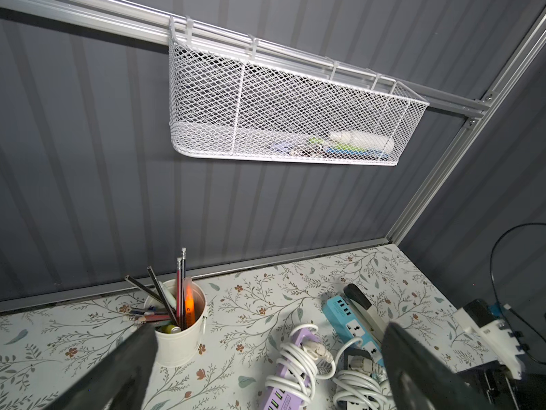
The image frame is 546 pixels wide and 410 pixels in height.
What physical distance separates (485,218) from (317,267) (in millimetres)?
472

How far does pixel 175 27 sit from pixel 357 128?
0.969 feet

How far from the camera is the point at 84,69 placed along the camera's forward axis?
284 millimetres

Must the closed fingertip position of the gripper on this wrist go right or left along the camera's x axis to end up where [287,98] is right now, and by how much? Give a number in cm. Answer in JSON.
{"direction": "right", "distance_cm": 2.4}

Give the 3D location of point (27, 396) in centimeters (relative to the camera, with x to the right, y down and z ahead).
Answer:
(-36.0, 26.2, 32.8)

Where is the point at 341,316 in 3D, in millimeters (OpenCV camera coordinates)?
(156, 240, 532)

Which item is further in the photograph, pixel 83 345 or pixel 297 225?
pixel 297 225

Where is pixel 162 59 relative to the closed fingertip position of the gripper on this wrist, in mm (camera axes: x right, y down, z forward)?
(-149, -236, 214)

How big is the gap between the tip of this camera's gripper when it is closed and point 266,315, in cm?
45.8

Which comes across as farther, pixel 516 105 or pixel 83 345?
pixel 516 105

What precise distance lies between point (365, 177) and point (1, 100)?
68.3 centimetres

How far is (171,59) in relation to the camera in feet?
0.832

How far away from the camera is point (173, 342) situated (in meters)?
0.351

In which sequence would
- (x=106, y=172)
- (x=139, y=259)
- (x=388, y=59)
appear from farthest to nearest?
(x=139, y=259)
(x=388, y=59)
(x=106, y=172)

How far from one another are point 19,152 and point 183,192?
22.6 cm

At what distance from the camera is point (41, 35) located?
253 millimetres

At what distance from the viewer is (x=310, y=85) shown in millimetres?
344

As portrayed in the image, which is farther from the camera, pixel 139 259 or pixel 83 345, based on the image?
pixel 139 259

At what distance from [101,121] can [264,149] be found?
0.239 m

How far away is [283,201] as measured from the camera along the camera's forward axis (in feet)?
1.835

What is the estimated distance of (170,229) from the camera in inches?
18.93

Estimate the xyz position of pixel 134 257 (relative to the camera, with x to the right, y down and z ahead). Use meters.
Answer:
(-0.298, 0.105, 0.488)

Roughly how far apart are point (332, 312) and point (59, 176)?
571 mm

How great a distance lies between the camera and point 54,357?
1.205ft

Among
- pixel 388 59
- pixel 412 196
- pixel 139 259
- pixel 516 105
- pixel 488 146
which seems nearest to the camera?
pixel 388 59

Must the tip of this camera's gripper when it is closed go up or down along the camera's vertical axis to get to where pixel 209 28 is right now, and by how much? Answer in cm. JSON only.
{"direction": "up", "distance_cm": 26.2}

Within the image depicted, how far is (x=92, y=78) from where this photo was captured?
29.3cm
